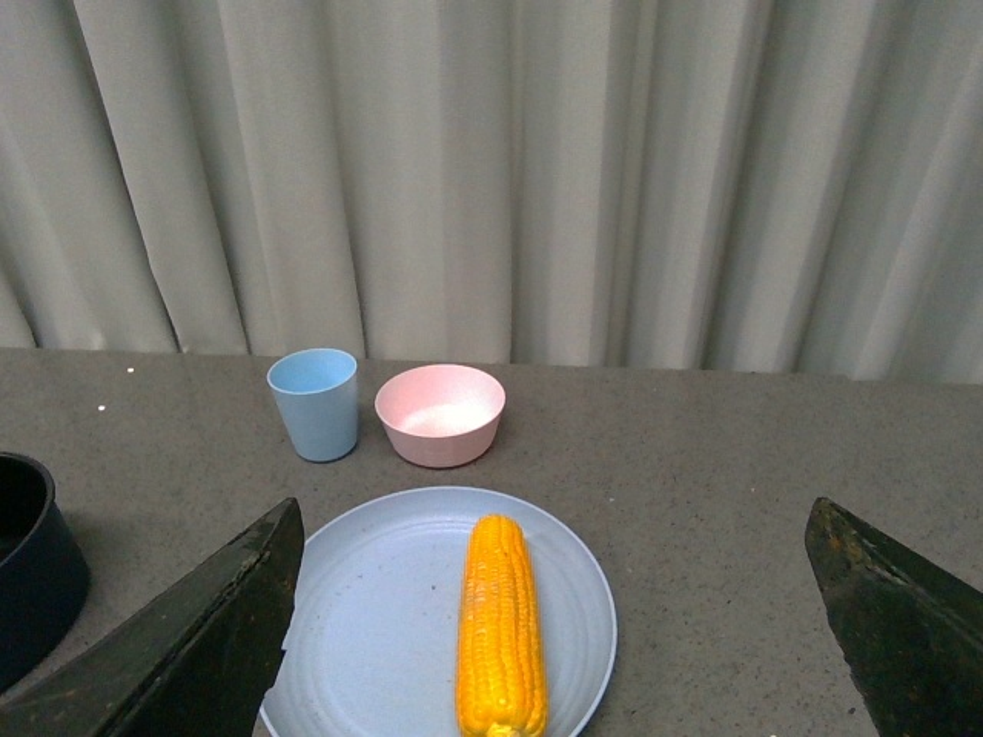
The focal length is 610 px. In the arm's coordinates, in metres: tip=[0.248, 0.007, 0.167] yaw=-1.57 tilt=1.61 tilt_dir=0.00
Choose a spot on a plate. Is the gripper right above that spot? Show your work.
Plate: at (366, 671)
Spot straight below the gripper: below the image
Error right in the image ≈ -0.093 m
Error up in the image ≈ 0.166 m
Image right, in the arm's axes = (cos(yaw), sin(yaw)) = (cos(-1.57), sin(-1.57)) = (0.001, -1.000)
Image up, in the arm's axes = (-sin(yaw), cos(yaw)) = (1.000, 0.001)
Move = error right × image right + error up × image up = -0.093 × (0.001, -1.000) + 0.166 × (1.000, 0.001) = (0.166, 0.093) m
New position = tip + move = (0.248, 0.007) + (0.166, 0.093) = (0.414, 0.100) m
Length of the move = √(0.166² + 0.093²) = 0.190 m
Lined up (within 0.02 m)? 0.190 ≥ 0.02, so no
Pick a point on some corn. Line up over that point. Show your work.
Corn: at (499, 644)
Spot straight below the gripper: below the image
Error right in the image ≈ -0.010 m
Error up in the image ≈ 0.153 m
Image right, in the arm's axes = (cos(yaw), sin(yaw)) = (cos(-1.57), sin(-1.57)) = (0.001, -1.000)
Image up, in the arm's axes = (-sin(yaw), cos(yaw)) = (1.000, 0.001)
Move = error right × image right + error up × image up = -0.010 × (0.001, -1.000) + 0.153 × (1.000, 0.001) = (0.153, 0.010) m
New position = tip + move = (0.248, 0.007) + (0.153, 0.010) = (0.401, 0.017) m
Length of the move = √(0.153² + 0.010²) = 0.153 m
Lined up to begin with (within 0.02 m)? 0.153 ≥ 0.02, so no
